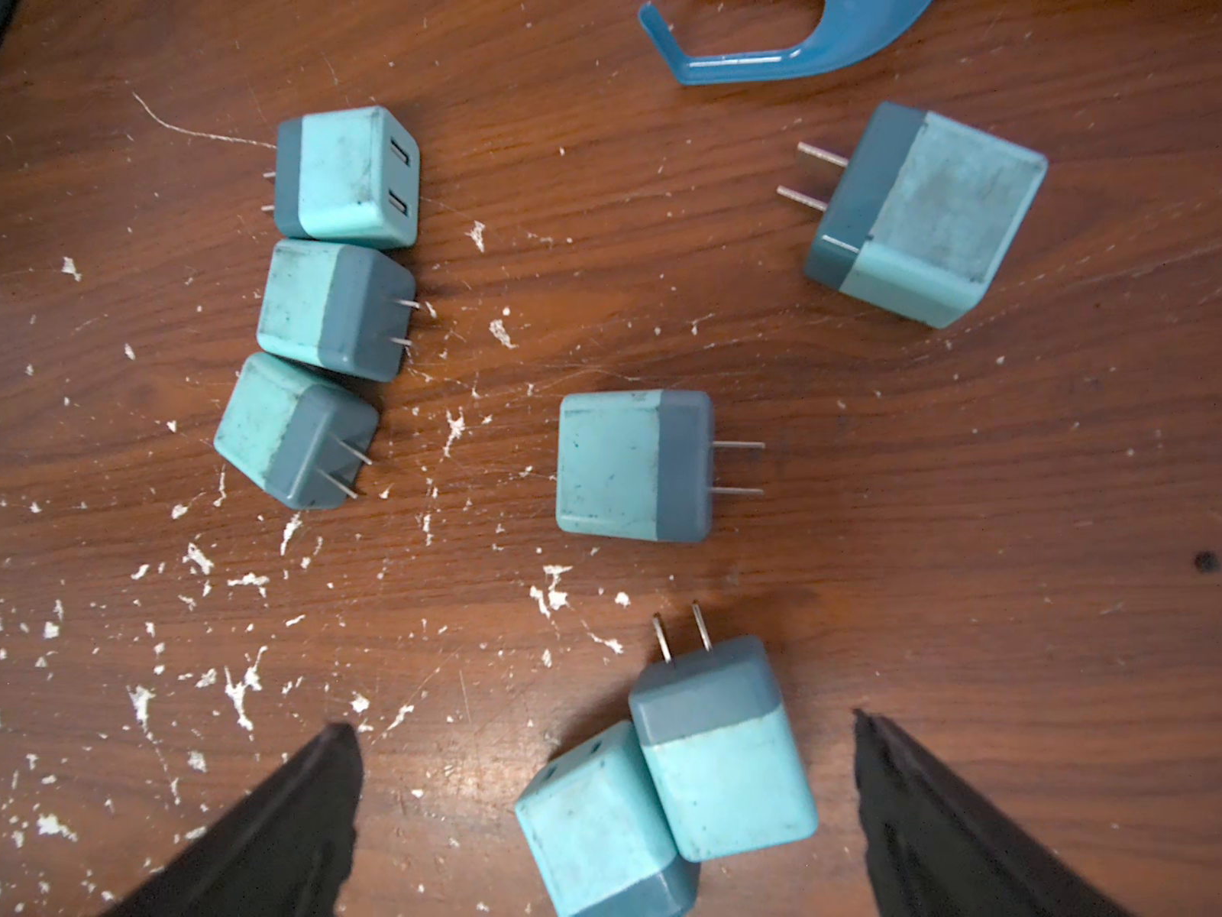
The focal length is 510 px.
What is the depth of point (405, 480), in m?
0.204
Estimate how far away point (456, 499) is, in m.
0.198
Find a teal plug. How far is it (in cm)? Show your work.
Pixel: (294, 434)
Edges: (226, 409), (361, 464)
Size in the image = sqrt((361 - 226)^2 + (464 - 409)^2) = 146 px
Actual size: about 5.3 cm
Distance = focal length * actual size / size in the image = 510 * 5.3 / 146 = 18.5 cm
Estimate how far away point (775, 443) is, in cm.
16.8
